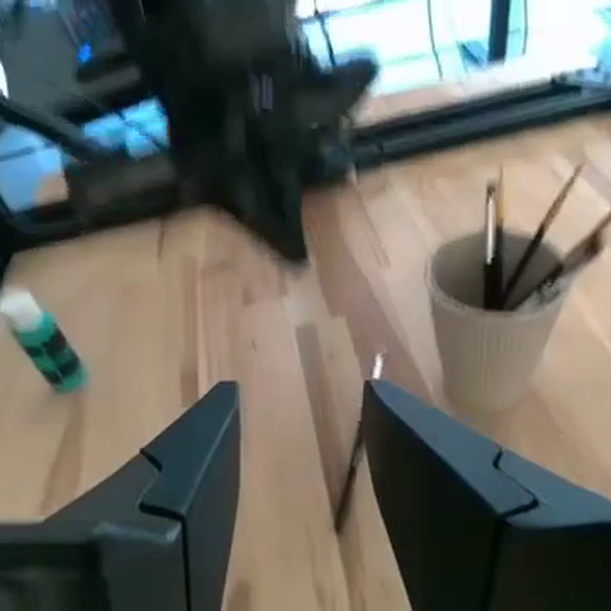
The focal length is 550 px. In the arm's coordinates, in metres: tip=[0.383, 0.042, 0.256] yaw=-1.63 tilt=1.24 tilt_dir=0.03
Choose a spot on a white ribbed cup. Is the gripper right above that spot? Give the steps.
White ribbed cup: pixel (491, 341)
Spot straight below the gripper: below the image
Gap right in the image ≈ 0.088 m
Gap up in the image ≈ 0.160 m
Image right, in the arm's axes = (cos(yaw), sin(yaw)) = (cos(-1.63), sin(-1.63)) = (-0.059, -0.998)
Image up, in the arm's axes = (-sin(yaw), cos(yaw)) = (0.998, -0.059)
Move = gap right × image right + gap up × image up = 0.088 × (-0.059, -0.998) + 0.160 × (0.998, -0.059) = (0.154, -0.097) m
Goal = tip + move = (0.383, 0.042) + (0.154, -0.097) = (0.537, -0.055) m
Length of the move = √(0.154² + (-0.097)²) = 0.182 m
Lined up (within 0.02 m)? 0.182 ≥ 0.02, so no
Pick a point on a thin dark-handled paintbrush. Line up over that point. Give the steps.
Thin dark-handled paintbrush: pixel (543, 228)
Spot straight below the gripper: below the image
Gap right in the image ≈ 0.136 m
Gap up in the image ≈ 0.214 m
Image right, in the arm's axes = (cos(yaw), sin(yaw)) = (cos(-1.63), sin(-1.63)) = (-0.059, -0.998)
Image up, in the arm's axes = (-sin(yaw), cos(yaw)) = (0.998, -0.059)
Move = gap right × image right + gap up × image up = 0.136 × (-0.059, -0.998) + 0.214 × (0.998, -0.059) = (0.206, -0.148) m
Goal = tip + move = (0.383, 0.042) + (0.206, -0.148) = (0.589, -0.106) m
Length of the move = √(0.206² + (-0.148)²) = 0.254 m
Lined up to begin with (within 0.02 m)? 0.254 ≥ 0.02, so no
